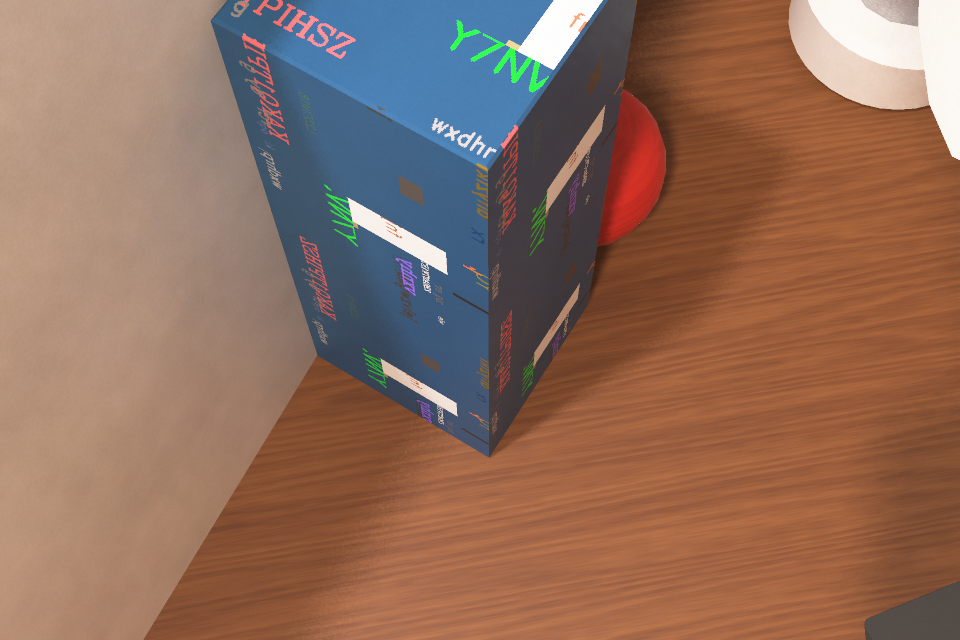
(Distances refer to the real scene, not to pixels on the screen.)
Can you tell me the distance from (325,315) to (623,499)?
0.389 ft

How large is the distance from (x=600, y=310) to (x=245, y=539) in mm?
147

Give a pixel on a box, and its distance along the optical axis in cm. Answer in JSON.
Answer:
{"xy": [435, 183], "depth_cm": 30.6}

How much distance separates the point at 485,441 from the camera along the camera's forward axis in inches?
17.96

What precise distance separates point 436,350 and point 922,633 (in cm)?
18.3

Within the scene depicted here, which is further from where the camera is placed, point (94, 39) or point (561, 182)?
point (561, 182)

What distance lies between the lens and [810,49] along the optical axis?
0.518m

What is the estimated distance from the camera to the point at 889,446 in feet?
1.548

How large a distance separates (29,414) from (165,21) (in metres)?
0.092

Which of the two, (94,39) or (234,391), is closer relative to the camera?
(94,39)

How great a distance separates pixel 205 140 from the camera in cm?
32.6

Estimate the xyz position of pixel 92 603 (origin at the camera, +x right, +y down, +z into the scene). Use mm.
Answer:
(-110, 81, 392)

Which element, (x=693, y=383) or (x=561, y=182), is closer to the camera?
(x=561, y=182)

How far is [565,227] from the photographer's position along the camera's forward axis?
0.387 meters

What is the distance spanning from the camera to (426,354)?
1.356ft

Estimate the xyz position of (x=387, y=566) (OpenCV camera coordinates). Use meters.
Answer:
(-0.031, 0.082, 0.457)

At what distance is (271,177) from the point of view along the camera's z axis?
36.1cm

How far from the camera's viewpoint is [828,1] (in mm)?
501
